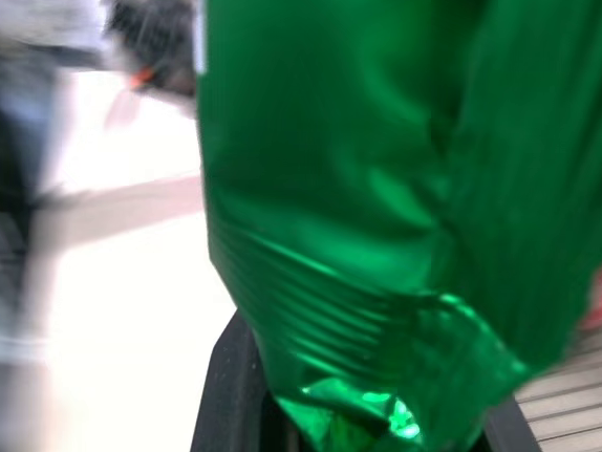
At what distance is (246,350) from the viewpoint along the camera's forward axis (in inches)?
2.62

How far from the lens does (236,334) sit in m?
0.071

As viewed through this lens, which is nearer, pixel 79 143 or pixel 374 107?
pixel 374 107

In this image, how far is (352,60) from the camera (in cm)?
4.0

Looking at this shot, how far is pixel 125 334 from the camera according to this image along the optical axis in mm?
293

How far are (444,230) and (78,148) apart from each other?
50.5 centimetres

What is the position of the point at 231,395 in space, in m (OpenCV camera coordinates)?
(-0.010, 0.025, 0.061)

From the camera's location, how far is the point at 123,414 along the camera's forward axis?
24.8 centimetres

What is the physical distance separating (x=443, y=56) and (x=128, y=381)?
0.284 meters

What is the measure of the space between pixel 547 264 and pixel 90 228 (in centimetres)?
39.4

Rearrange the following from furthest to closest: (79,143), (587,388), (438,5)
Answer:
1. (79,143)
2. (587,388)
3. (438,5)

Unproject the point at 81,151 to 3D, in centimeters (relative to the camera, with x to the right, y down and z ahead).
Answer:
(-24.6, -8.4, 45.9)

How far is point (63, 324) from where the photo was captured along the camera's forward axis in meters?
0.296

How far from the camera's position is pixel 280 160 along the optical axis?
4.6cm

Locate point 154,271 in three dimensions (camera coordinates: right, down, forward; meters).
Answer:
(-0.120, 0.037, 0.337)

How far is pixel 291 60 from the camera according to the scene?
4.2 cm

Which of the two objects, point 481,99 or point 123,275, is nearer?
point 481,99

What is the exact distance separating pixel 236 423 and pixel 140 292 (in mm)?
289

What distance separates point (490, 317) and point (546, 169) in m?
0.017

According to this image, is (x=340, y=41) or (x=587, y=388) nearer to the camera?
(x=340, y=41)

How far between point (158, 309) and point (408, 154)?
300 millimetres

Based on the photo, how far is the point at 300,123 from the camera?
0.044 m

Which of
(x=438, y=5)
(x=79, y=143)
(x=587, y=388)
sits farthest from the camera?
(x=79, y=143)
